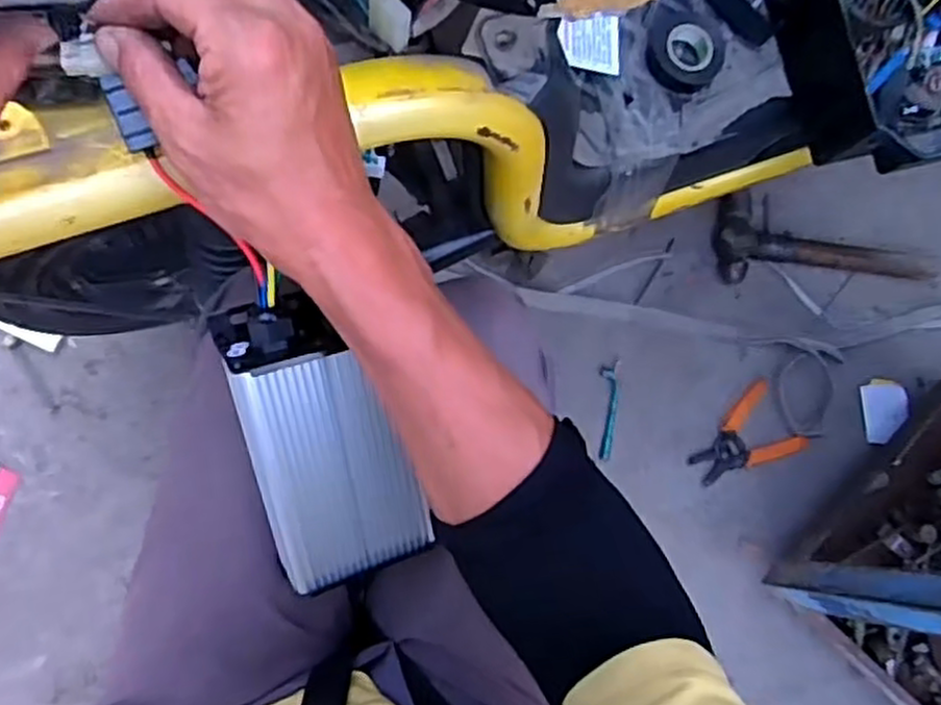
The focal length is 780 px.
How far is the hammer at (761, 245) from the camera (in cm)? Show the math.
Edges: (716, 271), (933, 269)
Actual size across the line of sight ≈ 28.6 cm
Size in the image = √((933 − 716)² + (271 − 269)²) = 217 px
Depth = focal length × actual size ÷ size in the image = 780 × 28.6 ÷ 217 = 102.8 cm
